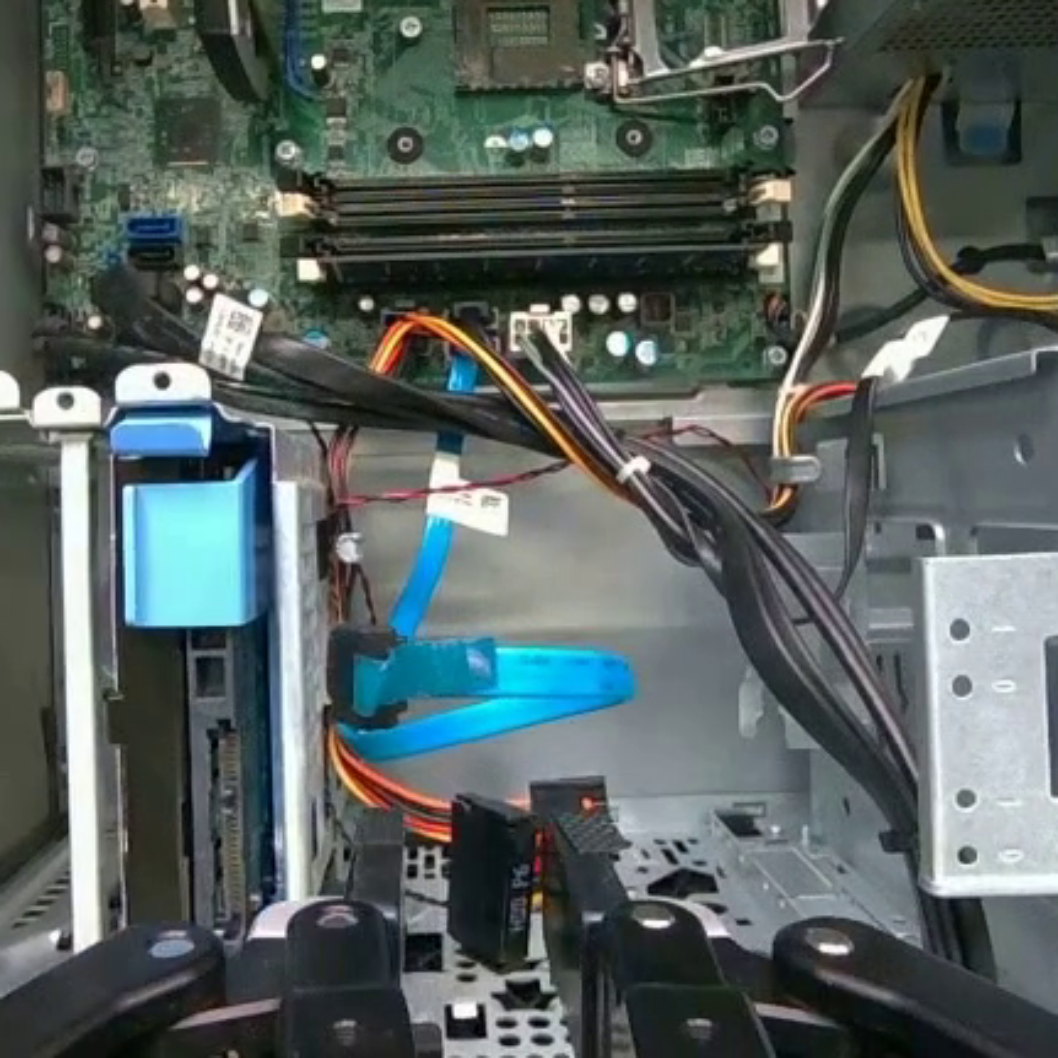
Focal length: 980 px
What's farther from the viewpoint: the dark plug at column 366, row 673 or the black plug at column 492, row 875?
the dark plug
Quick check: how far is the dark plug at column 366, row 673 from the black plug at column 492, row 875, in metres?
0.098m
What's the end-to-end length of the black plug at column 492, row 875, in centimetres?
2.5cm
